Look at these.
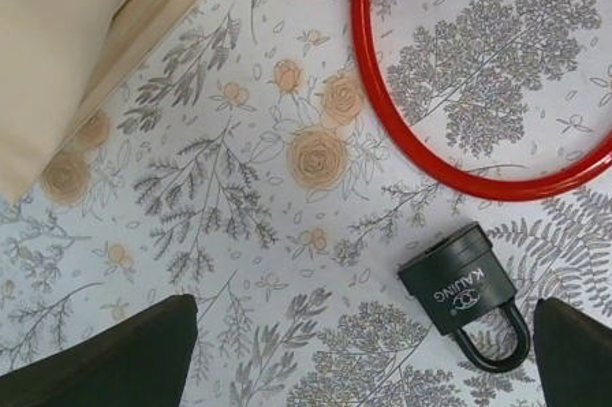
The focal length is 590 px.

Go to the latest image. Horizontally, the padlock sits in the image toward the right.
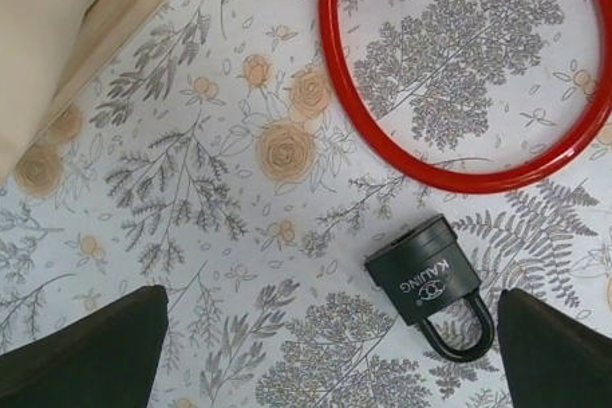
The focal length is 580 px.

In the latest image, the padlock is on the right.
